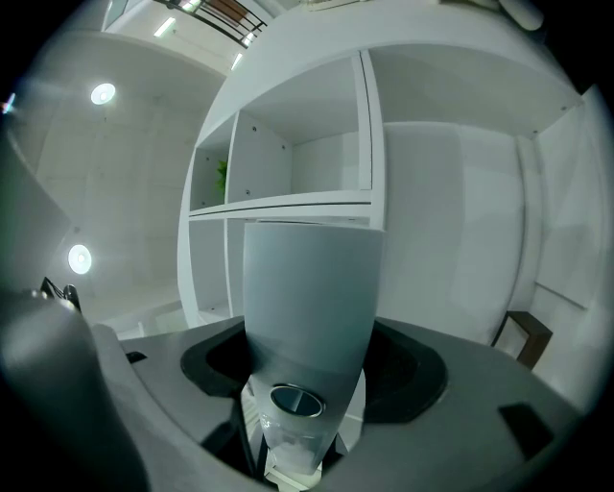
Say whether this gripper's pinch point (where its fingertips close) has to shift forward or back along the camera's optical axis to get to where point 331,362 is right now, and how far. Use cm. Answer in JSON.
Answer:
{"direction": "back", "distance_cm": 4.5}

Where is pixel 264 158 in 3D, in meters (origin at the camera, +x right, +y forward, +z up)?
(-0.126, 0.375, 0.254)

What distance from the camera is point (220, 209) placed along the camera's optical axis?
0.323 m

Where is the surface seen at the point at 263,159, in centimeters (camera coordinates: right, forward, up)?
(-12.8, 37.2, 24.9)

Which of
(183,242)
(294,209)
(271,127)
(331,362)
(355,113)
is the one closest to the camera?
(331,362)

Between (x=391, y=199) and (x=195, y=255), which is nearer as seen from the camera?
(x=391, y=199)

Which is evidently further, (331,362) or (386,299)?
(386,299)

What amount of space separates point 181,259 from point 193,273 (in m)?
1.392

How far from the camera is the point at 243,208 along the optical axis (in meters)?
0.276

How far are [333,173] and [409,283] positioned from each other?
390 millimetres

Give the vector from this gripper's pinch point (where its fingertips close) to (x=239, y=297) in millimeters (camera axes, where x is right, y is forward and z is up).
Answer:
(-179, 253, -88)

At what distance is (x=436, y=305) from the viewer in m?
0.305

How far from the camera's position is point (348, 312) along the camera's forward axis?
0.060 meters

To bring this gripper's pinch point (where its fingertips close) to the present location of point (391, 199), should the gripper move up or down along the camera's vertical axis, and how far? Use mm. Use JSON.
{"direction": "up", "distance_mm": 176}

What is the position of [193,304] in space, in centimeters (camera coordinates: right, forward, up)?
(-133.2, 136.0, -68.2)

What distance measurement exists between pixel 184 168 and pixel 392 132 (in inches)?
168.42

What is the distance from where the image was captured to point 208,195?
502 mm

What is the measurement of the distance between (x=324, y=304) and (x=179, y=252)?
82.45 inches

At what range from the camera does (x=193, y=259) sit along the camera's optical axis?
494 mm

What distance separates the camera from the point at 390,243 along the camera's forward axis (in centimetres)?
36.2

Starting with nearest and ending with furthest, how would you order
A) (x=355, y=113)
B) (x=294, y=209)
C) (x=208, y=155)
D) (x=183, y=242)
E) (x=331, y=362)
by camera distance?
(x=331, y=362) → (x=294, y=209) → (x=355, y=113) → (x=208, y=155) → (x=183, y=242)

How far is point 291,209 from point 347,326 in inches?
7.31

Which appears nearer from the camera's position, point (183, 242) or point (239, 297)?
point (239, 297)

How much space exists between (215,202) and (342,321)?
2.138 feet

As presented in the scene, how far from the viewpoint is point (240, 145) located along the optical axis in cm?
30.2

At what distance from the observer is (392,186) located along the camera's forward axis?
1.119 feet

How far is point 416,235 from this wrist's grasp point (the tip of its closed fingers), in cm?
37.0
